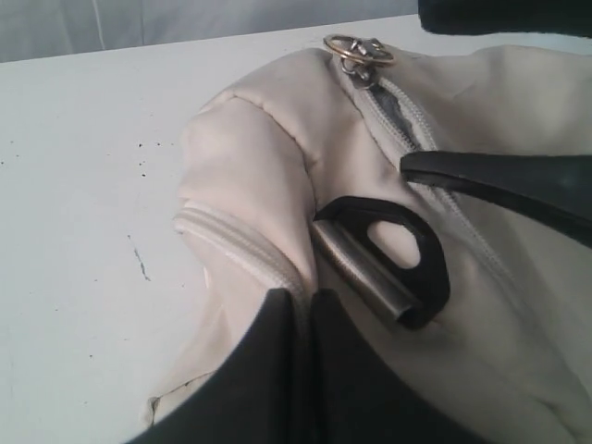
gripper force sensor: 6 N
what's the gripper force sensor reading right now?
it's reading 6 N.
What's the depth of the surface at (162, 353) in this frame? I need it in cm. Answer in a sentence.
The z-distance from the camera to the surface at (162, 353) is 28.6 cm.
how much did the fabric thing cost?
can't tell from a photo
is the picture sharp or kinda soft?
kinda soft and hazy
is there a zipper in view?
yes, there's a zipper on the fabric.
